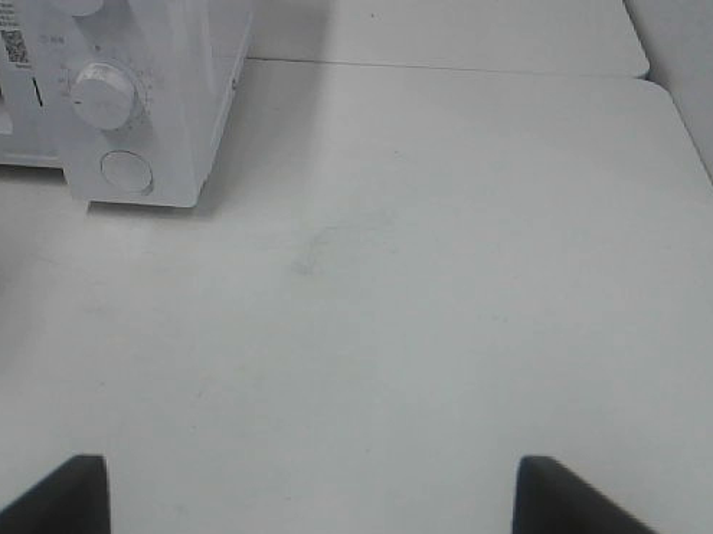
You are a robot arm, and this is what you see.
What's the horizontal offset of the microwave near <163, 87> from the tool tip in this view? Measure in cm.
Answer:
Left: 8.7 centimeters.
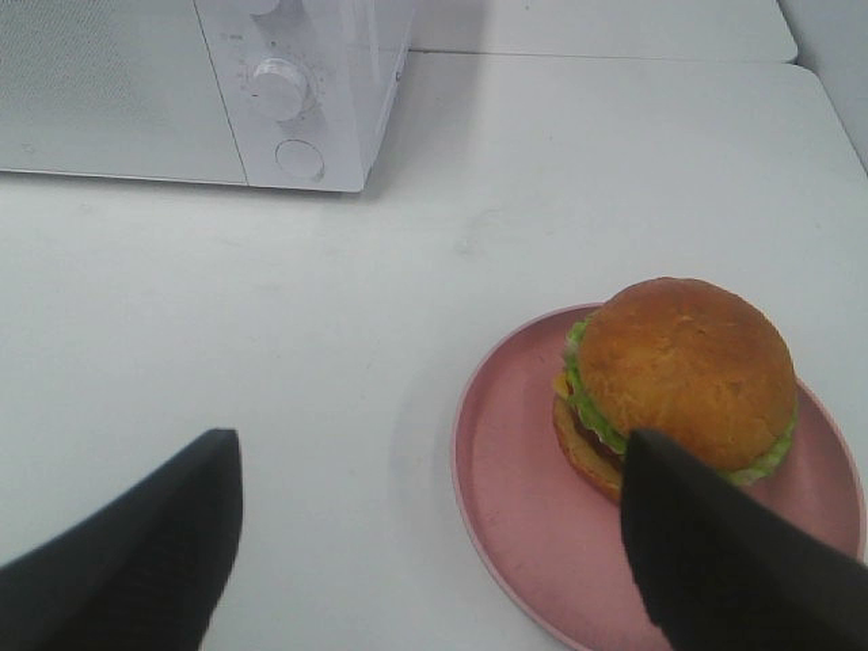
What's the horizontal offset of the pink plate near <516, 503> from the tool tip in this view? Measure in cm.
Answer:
Right: 4.7 centimeters.
